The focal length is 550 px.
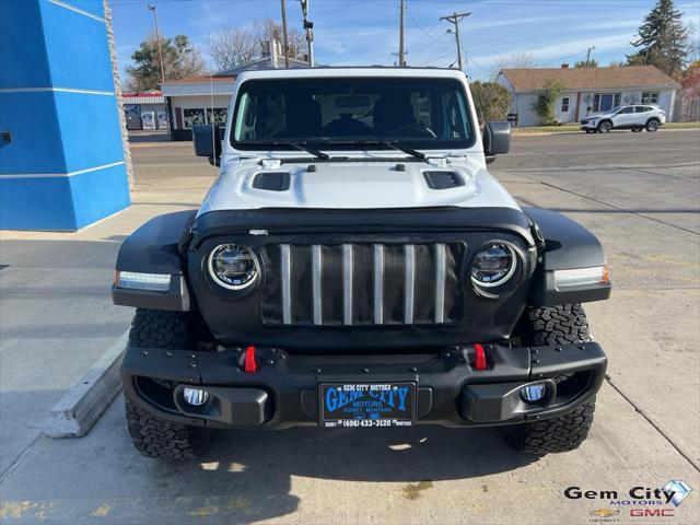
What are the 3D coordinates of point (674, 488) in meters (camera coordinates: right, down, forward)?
(1.57, 1.09, 2.65)

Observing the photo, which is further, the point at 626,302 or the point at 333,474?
the point at 626,302

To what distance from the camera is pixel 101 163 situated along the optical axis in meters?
8.84

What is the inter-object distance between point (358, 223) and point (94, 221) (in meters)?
7.47

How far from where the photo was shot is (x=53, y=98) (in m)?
7.36

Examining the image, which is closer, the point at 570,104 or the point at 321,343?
the point at 321,343

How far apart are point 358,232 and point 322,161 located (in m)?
1.14

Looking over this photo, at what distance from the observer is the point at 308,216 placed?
7.60 feet

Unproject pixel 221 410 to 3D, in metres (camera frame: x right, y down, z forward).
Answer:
(-0.53, 0.61, 2.26)

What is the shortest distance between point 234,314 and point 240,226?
38cm

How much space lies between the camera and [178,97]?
38.5 m

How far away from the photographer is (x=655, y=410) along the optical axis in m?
3.29

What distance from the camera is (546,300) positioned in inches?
93.1

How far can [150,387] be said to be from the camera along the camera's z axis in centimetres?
241

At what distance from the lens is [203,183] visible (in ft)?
48.2

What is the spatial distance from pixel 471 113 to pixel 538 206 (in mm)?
6636

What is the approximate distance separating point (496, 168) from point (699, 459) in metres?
14.8

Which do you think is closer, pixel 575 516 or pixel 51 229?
pixel 575 516

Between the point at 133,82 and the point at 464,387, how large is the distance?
78.2m

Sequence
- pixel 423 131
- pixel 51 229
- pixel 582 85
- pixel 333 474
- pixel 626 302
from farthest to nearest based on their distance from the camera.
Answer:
pixel 582 85
pixel 51 229
pixel 626 302
pixel 423 131
pixel 333 474

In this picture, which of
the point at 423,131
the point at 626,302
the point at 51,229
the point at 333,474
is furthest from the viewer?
the point at 51,229

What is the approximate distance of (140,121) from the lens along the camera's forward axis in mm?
57844

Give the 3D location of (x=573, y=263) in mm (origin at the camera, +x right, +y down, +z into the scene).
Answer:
(986, 2, 2422)
